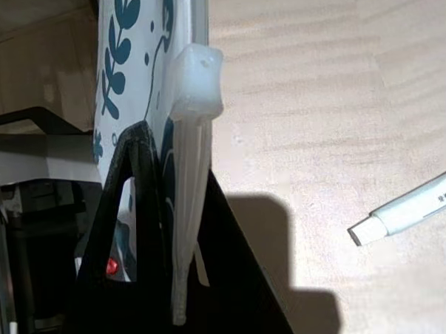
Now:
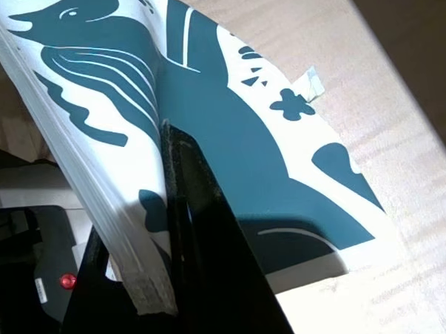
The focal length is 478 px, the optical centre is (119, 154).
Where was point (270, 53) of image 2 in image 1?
[435, 108]
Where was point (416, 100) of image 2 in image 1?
out of view
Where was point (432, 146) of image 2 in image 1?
out of view
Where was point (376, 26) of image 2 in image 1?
out of view
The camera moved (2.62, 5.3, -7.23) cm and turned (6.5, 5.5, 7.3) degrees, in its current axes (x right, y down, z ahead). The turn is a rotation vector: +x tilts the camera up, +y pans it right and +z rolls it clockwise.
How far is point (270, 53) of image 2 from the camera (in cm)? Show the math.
In image 1: (435, 108)
Lens distortion: small
With the camera's turn undone = (435, 108) rotated by (-6.5, -5.5, -7.3) degrees = (366, 129)
Disparity in x = 366 - 270 = 96 px
Pixels from centre = 366 - 119 = 247 px
Depth = (focal length · move right - pixels from centre · move ahead) / disparity = (478 · 2.62 - 247 · (-7.23)) / 96 = (1252.36 - (-1785.81)) / 96 = 3038.17 / 96 = 31.6 cm
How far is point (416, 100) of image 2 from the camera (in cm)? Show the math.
In image 1: out of view, so can't triangulate
Depth ≈ 29.0 cm
